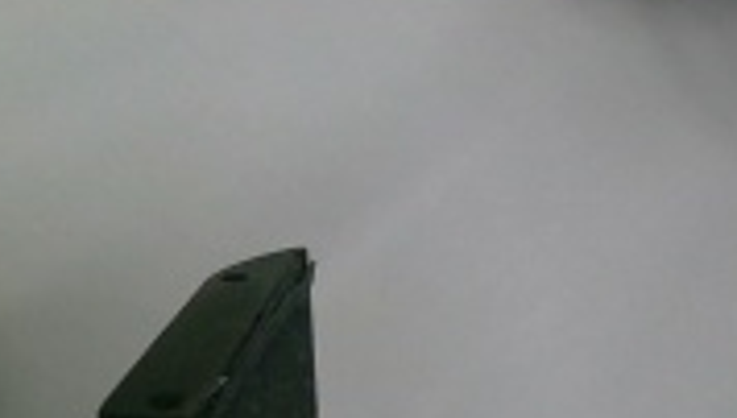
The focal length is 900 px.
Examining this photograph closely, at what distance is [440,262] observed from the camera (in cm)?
19.5

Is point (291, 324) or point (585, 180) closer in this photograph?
point (291, 324)

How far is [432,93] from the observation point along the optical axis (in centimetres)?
22.1

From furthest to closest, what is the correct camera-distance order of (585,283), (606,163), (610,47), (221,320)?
(610,47)
(606,163)
(585,283)
(221,320)

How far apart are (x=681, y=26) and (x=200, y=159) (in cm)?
14.0

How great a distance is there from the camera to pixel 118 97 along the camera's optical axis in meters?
0.205

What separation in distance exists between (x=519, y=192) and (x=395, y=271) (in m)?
0.038

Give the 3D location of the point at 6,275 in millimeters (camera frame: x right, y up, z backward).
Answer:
(-67, -13, -177)

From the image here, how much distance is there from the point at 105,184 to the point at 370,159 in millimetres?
56

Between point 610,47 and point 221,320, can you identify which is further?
point 610,47

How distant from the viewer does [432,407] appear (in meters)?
0.176

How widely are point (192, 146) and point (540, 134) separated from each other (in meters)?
0.082

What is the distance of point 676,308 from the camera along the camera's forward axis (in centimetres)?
20.0

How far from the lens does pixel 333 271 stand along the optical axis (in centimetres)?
19.0

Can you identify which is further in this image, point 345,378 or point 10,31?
point 10,31

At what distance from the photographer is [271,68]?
216 mm

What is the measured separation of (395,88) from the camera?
219 millimetres

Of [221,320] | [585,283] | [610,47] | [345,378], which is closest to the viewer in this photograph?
[221,320]

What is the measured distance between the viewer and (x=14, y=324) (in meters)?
0.172

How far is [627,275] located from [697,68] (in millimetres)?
75

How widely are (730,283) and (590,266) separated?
0.120 ft

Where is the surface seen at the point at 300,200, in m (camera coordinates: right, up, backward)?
(-0.014, 0.001, -0.198)

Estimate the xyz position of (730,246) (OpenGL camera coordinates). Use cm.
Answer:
(8.9, -0.9, -21.2)
